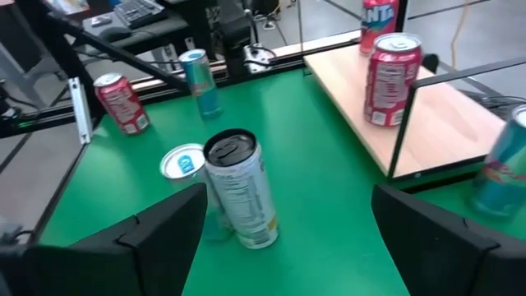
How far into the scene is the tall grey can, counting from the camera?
around 0.26m

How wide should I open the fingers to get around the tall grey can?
around 0.05m

